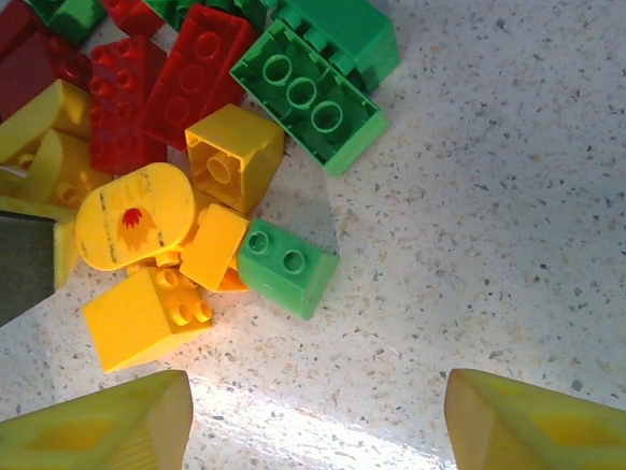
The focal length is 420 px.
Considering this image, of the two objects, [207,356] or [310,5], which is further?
[207,356]

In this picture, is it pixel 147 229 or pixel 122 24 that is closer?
pixel 147 229

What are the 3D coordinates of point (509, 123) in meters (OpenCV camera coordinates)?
(0.078, -0.045, 0.168)

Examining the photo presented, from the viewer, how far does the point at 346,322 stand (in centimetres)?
18.0

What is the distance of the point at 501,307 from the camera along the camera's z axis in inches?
6.38

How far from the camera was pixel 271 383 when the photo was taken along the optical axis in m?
0.19

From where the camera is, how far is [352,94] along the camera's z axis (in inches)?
6.65

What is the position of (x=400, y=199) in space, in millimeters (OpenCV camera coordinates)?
(37, -15, 178)

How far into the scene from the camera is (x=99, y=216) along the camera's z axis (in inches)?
7.29

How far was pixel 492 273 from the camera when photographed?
164 millimetres

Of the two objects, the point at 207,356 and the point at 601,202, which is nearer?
the point at 601,202

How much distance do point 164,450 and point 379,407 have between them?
11.3cm

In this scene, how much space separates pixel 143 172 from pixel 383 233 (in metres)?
0.11

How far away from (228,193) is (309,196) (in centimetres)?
3.7

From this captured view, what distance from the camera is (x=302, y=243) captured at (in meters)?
0.16

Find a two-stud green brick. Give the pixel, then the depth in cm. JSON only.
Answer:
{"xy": [289, 267], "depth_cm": 15.8}

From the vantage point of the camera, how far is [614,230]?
0.15m

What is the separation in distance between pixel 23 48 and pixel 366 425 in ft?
0.80
